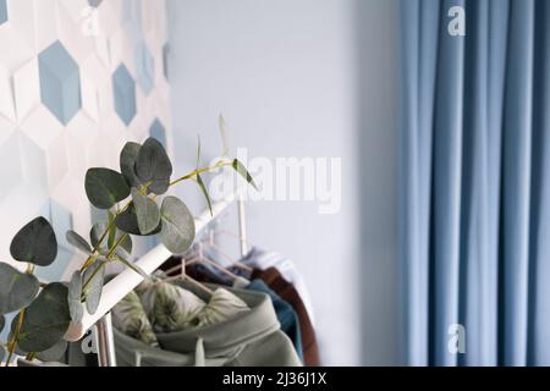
Camera distance of the spot at (78, 130)? [m] Return JSON.

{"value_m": 1.45}

Next, the distance between the hanging garment at pixel (216, 340) and the thin plant stem at pixel (15, 337). [m] Return JSON.

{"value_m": 0.53}

What's the length of the vector from the round green leaf at pixel (44, 319) to the spot at (78, 130)? [m] Return JSON.

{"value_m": 0.57}

Camera-to-round green leaf at pixel (44, 319) range? [m] Return JSON.

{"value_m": 0.95}

Range to the thin plant stem at pixel (15, 337)? [m] Return JSON.

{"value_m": 0.95}

Checking: how far is the spot at (201, 126) from the spot at (32, 324)? [m] Return JSON.

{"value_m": 0.93}

